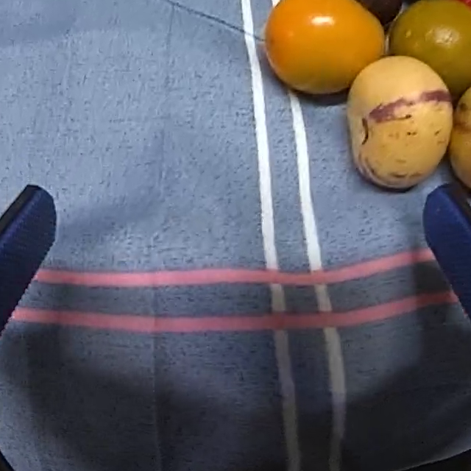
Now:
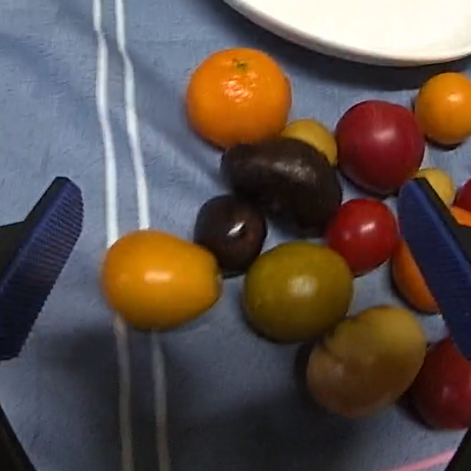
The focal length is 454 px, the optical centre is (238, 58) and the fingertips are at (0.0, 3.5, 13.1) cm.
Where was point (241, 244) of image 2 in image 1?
out of view
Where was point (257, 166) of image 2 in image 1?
out of view
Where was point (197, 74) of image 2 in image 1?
out of view
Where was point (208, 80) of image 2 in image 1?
out of view
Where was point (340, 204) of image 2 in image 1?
out of view
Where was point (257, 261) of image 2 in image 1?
[398, 17]
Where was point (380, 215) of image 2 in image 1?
out of view
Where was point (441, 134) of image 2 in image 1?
out of view
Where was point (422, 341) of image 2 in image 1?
out of view
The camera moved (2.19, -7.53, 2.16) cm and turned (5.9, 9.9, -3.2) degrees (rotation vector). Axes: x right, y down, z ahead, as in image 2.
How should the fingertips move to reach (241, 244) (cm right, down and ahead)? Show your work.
Match in image 1: out of view, so can't triangulate
Depth by eye ≈ 15.4 cm
Right of the camera ≈ 0.1 cm
Down from the camera ≈ 6.7 cm
Offset = (right, down, depth) - fingertips = (0.1, 6.7, 15.4) - (0.0, 3.5, 13.1) = (0.1, 3.2, 2.3) cm
If I closed now, would that point be between the fingertips? no
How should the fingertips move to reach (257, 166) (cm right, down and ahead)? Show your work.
Match in image 1: out of view, so can't triangulate
Depth by eye ≈ 16.0 cm
Right of the camera = (x - centre x) * depth / focal length = (257 - 238) * 16.0 / 454 = 0.7 cm
Down from the camera = (y - centre y) * depth / focal length = (166 - 58) * 16.0 / 454 = 3.8 cm
Offset = (right, down, depth) - fingertips = (0.7, 3.8, 16.0) - (0.0, 3.5, 13.1) = (0.7, 0.3, 2.9) cm
If I closed now, would that point be between the fingertips? no
